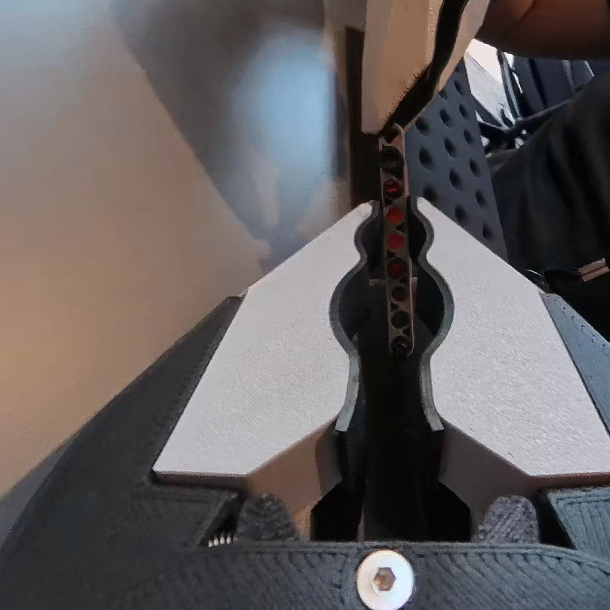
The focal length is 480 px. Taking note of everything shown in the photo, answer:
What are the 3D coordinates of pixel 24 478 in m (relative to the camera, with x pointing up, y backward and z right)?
(-0.032, -0.113, -0.052)

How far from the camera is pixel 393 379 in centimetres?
16.6

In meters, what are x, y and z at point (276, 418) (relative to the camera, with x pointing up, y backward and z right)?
(-0.016, -0.077, -0.003)

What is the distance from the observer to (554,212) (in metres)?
0.28

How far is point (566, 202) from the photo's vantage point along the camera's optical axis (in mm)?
282

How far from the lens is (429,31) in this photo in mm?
123

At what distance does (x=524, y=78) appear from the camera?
1152 mm

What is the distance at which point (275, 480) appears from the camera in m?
0.07

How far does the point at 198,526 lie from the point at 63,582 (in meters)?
0.01

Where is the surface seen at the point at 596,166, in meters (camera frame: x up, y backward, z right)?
(0.088, -0.264, 0.186)

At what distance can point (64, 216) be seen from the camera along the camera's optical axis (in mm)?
132

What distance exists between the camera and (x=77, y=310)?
12.8 cm

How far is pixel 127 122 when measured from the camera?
0.15 metres
